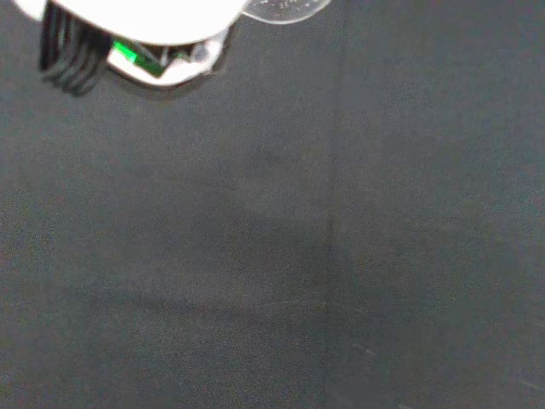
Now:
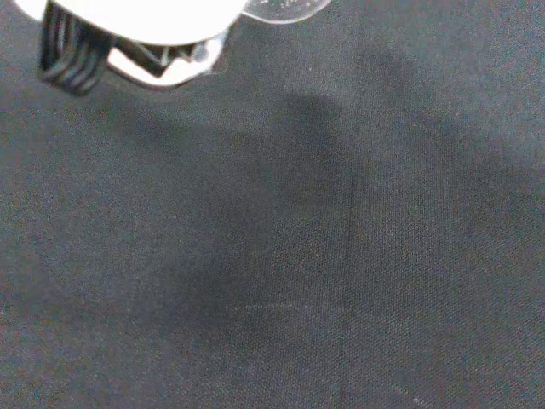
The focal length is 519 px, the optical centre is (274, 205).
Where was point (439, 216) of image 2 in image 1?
[385, 247]
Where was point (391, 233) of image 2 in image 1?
[356, 258]
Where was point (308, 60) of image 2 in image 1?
[305, 151]
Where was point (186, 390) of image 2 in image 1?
[245, 350]
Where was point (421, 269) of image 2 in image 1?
[374, 279]
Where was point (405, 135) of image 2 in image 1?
[364, 196]
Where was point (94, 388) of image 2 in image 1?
[197, 350]
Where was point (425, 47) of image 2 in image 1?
[377, 138]
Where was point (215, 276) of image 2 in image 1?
[256, 287]
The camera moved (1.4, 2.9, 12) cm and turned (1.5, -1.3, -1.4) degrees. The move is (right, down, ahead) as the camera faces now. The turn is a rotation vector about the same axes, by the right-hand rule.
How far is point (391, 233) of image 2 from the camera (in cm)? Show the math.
Same point in image 1: (356, 258)
Lens distortion: small
Without the rotation = (356, 258) rotated by (-1.5, 1.3, 1.4) degrees = (367, 274)
Parallax in y = 274 − 233 = 41 px
Pixels from centre = 274 − 205 = 69 px
Depth = (focal length × move down − pixels from centre × move ahead) / parallax = (519 × 2.9 − 69 × 12) / 41 = (1505.1 − 828) / 41 = 677.1 / 41 = 16.5 cm
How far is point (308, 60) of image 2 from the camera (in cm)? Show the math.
Same point in image 1: (305, 151)
Lens distortion: small
Without the rotation = (305, 151) rotated by (-1.5, 1.3, 1.4) degrees = (318, 166)
Parallax in y = 166 − 60 = 106 px
Pixels from centre = 166 − 205 = -39 px
Depth = (focal length × move down − pixels from centre × move ahead) / parallax = (519 × 2.9 − (-39) × 12) / 106 = (1505.1 − (-468)) / 106 = 1973.1 / 106 = 18.6 cm
